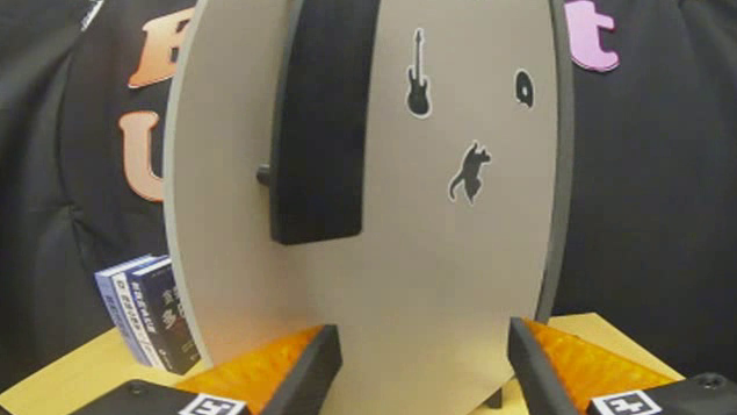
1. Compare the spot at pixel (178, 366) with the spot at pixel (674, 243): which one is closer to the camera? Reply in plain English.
The spot at pixel (178, 366), it seems.
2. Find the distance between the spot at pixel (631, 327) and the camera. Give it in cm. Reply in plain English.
Its depth is about 85.4 cm.
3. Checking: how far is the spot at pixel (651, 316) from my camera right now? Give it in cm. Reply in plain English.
Its depth is about 83.6 cm.
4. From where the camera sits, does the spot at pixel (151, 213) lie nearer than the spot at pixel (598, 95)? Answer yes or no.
no
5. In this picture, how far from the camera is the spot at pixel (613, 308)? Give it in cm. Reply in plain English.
It's 86.1 cm away.
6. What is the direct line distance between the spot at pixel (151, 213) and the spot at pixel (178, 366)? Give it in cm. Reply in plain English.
About 61.3 cm apart.
